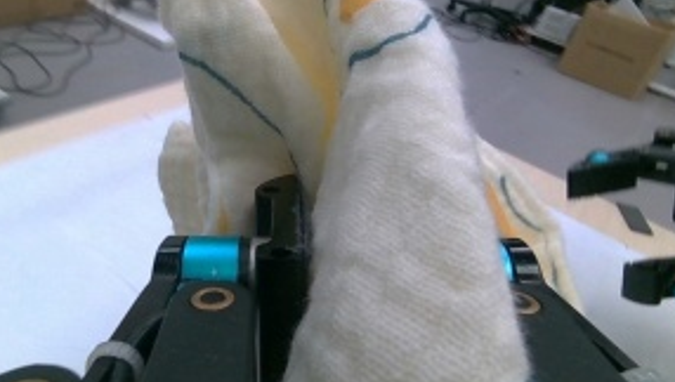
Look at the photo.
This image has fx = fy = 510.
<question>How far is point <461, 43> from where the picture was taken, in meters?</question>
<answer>Around 3.164 meters.</answer>
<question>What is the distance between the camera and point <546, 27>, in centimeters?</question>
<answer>Around 326.8 centimeters.</answer>
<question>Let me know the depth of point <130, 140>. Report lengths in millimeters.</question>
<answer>Around 420 millimeters.</answer>
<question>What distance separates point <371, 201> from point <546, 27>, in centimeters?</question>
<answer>Around 357.6 centimeters.</answer>
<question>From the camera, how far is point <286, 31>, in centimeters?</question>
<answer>Around 10.6 centimeters.</answer>
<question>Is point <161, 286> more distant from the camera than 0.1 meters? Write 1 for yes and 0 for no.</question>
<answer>0</answer>
